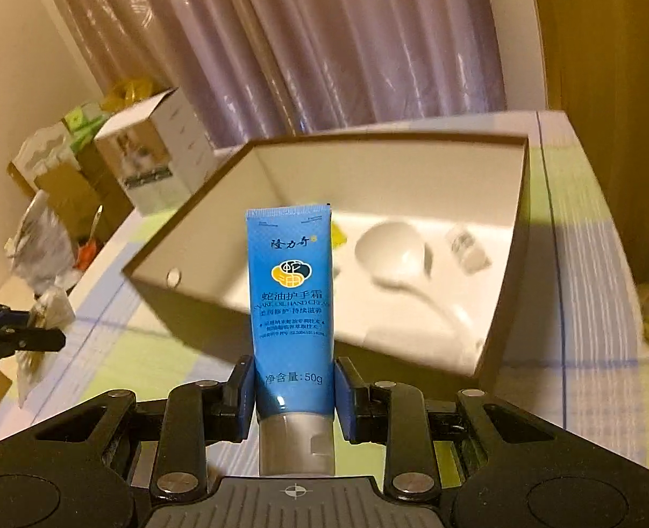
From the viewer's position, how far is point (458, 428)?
0.083 metres

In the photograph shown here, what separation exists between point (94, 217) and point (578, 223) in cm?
133.1

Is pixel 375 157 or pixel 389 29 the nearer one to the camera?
pixel 375 157

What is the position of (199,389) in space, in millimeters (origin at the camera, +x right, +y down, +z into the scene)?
(-29, 30, 89)

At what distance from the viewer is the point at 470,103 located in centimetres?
137.1

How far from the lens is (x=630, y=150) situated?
0.537 m

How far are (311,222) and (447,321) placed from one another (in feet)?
0.848

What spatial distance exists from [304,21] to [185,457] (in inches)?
59.12

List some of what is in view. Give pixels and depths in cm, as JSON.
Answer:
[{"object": "blue hand cream tube", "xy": [291, 296], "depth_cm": 12.4}]

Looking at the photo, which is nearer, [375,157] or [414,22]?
[375,157]

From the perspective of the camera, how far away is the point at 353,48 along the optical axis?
51.86 inches

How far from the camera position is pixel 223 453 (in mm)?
315

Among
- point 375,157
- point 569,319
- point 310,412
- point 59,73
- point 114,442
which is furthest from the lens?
point 59,73

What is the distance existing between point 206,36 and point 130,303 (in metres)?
1.254

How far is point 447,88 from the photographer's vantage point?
133.5cm

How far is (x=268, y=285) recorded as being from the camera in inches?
4.93

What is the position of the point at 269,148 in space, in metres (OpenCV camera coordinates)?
(-0.067, -0.143, 0.488)

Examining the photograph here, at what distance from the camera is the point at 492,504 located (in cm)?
5.1
